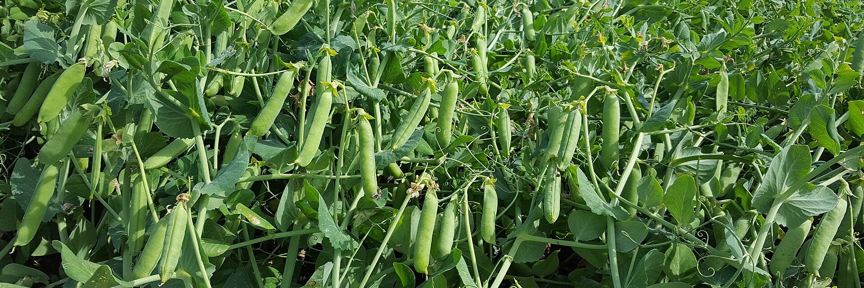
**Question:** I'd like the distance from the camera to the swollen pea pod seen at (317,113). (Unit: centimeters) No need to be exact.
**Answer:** That's 54 centimeters.

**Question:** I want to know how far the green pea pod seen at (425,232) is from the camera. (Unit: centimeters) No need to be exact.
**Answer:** Approximately 52 centimeters.

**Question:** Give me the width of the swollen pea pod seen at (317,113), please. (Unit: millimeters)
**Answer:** I'd put it at 16 millimeters.

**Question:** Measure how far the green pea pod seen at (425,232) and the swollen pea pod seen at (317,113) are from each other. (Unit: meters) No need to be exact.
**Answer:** ~0.13 meters

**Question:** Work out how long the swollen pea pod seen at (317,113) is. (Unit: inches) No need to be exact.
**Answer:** It's 4 inches long.

